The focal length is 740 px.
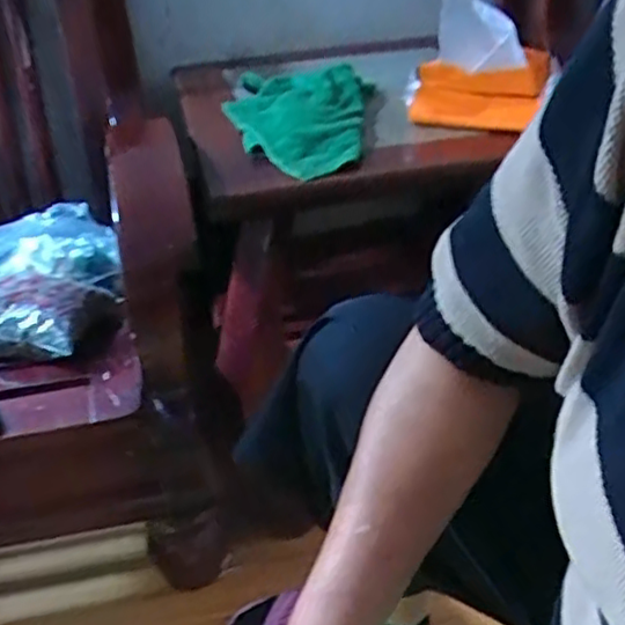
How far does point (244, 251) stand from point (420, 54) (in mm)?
509

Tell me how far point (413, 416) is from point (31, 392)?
489 mm

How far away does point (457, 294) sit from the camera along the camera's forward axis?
0.405m

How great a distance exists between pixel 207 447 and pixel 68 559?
1.021 feet

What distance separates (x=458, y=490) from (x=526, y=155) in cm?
20.3

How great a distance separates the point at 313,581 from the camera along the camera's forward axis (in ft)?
1.387

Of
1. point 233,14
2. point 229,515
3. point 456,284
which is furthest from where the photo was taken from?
point 233,14

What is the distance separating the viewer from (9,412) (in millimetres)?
732

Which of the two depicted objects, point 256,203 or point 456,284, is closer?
point 456,284

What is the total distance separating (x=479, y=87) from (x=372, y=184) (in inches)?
5.92

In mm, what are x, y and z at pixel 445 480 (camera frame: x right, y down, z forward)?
(78, 100, 438)

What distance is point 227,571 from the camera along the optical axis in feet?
3.072

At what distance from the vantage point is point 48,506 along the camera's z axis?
31.97 inches

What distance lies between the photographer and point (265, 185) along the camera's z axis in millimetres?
744

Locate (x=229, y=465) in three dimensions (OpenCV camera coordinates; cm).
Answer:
(-9.6, 17.8, 84.8)

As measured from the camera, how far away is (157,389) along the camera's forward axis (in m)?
0.746

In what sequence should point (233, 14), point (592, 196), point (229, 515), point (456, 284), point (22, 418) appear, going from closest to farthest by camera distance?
point (592, 196)
point (456, 284)
point (22, 418)
point (229, 515)
point (233, 14)

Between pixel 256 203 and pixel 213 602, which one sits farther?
pixel 213 602

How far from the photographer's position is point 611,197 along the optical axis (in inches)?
10.79

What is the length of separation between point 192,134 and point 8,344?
32.9 cm

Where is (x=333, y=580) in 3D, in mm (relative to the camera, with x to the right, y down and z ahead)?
(12, 153, 415)

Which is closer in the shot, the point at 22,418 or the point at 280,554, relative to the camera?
the point at 22,418

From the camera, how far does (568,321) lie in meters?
0.331
